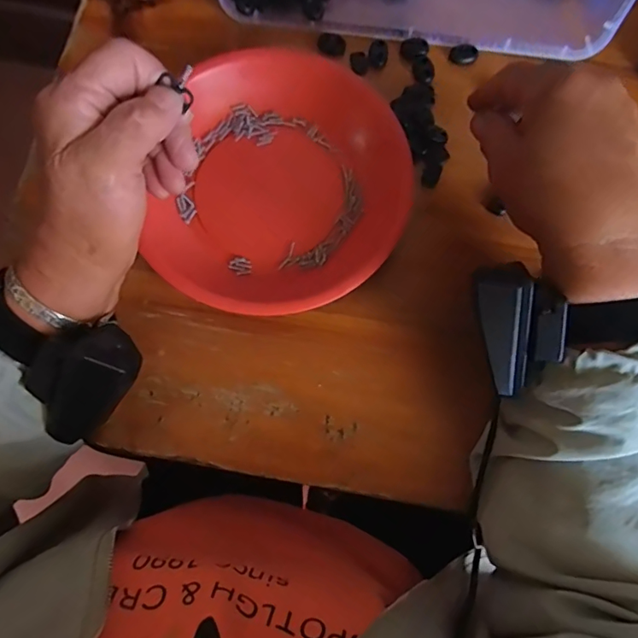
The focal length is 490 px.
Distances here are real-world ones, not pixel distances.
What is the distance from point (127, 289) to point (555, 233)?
0.265 m

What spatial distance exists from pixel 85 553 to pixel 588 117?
1.112 ft

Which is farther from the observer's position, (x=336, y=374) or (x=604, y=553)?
(x=336, y=374)

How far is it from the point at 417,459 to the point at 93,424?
0.200 m

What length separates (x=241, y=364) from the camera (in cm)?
33.2

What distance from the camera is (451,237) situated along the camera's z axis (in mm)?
358

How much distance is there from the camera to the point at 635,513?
0.241 meters

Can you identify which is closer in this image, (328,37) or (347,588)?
(347,588)

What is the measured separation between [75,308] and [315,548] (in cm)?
21.5

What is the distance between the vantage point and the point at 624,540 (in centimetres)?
23.8

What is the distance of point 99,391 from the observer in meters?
0.243

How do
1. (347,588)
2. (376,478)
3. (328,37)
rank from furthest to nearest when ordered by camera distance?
(328,37)
(376,478)
(347,588)

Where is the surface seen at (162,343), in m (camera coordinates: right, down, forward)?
(-0.108, 0.018, 0.334)

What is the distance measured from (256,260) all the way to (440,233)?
134mm

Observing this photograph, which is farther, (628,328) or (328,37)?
(328,37)

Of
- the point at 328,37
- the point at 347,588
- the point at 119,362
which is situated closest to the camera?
the point at 119,362

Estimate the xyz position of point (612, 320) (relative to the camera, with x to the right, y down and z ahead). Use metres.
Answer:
(0.148, 0.002, 0.249)

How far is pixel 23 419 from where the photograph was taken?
10.12 inches

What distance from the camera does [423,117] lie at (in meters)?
0.380

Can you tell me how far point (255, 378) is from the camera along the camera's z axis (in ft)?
1.080

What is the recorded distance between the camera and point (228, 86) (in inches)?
14.69

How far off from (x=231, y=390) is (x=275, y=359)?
0.121 ft

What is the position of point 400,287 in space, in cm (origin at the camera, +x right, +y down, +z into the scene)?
(5.7, -2.1, 35.0)
